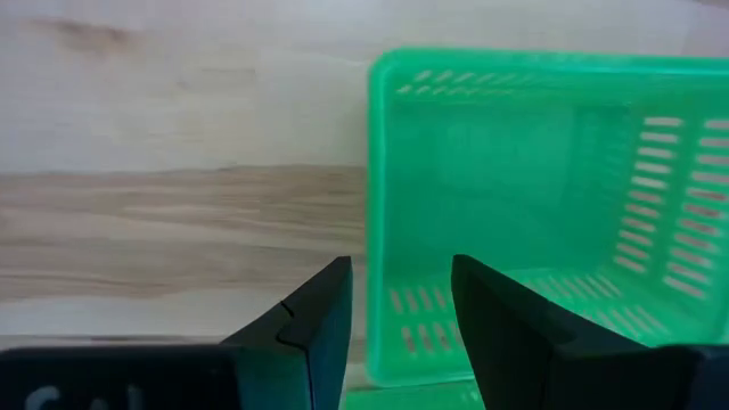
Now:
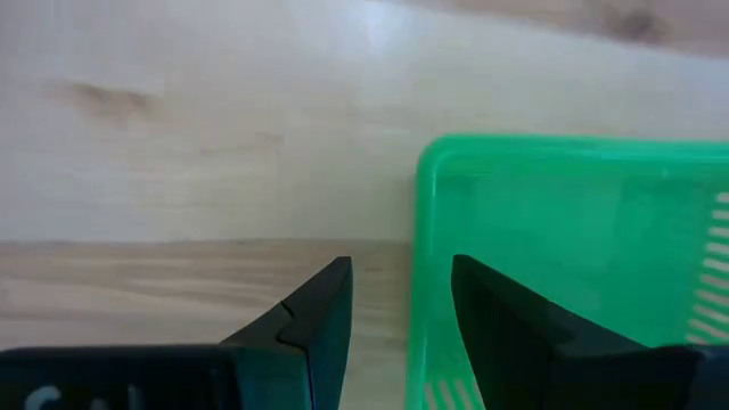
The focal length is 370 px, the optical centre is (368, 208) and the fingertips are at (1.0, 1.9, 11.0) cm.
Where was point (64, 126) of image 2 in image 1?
[51, 63]
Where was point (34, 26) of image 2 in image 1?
out of view
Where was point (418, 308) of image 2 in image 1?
[377, 224]
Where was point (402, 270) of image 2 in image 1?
[363, 192]
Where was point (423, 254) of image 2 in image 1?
[376, 177]
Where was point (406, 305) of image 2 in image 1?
[364, 224]
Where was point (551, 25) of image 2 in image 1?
out of view
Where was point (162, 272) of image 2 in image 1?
[154, 200]
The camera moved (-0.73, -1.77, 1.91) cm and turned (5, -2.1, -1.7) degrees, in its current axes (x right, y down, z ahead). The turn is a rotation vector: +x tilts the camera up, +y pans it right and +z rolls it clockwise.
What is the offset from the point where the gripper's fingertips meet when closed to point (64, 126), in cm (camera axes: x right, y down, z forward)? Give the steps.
In image 1: (51, 63)
Lens distortion: small
With the camera's turn undone = (51, 63) rotated by (-5, 2.1, 1.7) degrees = (86, 94)
Shift in y = 94 - 126 = -32 px
Pixels from centre = 94 - 208 = -114 px
Depth = (focal length · move down - pixels from centre · move ahead) / shift = (370 · (-1.77) - (-114) · 1.91) / (-32) = (-654.9 - (-217.74)) / (-32) = -437.16 / (-32) = 13.7 cm
Right of the camera ≈ -11.4 cm
Down from the camera ≈ -3.1 cm
Offset = (right, down, depth) - fingertips = (-11.4, -3.1, 13.7) - (1.0, 1.9, 11.0) = (-12.4, -5.0, 2.7) cm
Between the fingers? no
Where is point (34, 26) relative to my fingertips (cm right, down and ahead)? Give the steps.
In image 1: out of view, so can't triangulate
Estimated depth ≈ 12.2 cm
Right of the camera = (x - centre x) · depth / focal length = (34 - 368) · 12.2 / 370 = -11.0 cm
Down from the camera = (y - centre y) · depth / focal length = (26 - 208) · 12.2 / 370 = -6.0 cm
Offset = (right, down, depth) - fingertips = (-11.0, -6.0, 12.2) - (1.0, 1.9, 11.0) = (-12.0, -7.9, 1.2) cm
Between the fingers? no
